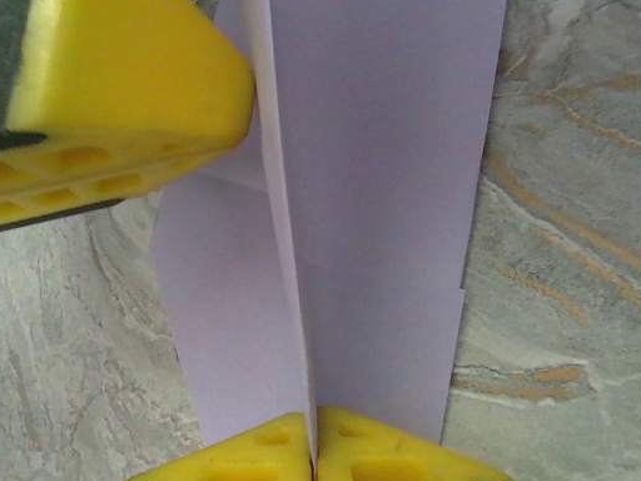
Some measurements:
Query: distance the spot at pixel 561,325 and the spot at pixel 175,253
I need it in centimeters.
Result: Approximately 10.3 centimeters.
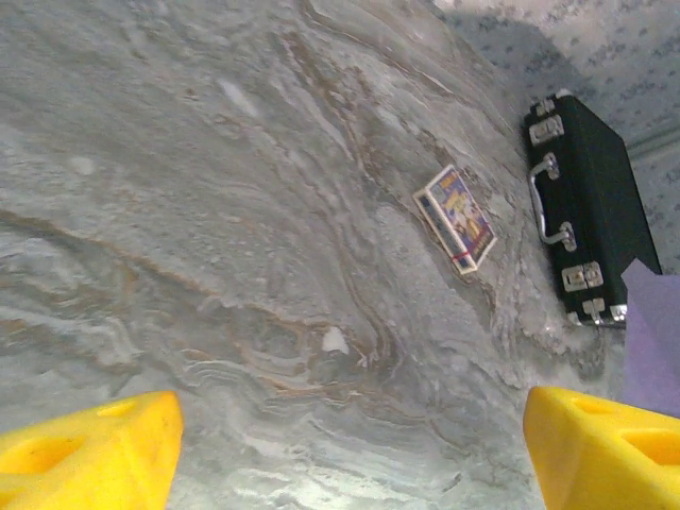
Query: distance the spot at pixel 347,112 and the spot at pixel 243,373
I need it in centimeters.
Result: Approximately 23.1 centimeters.
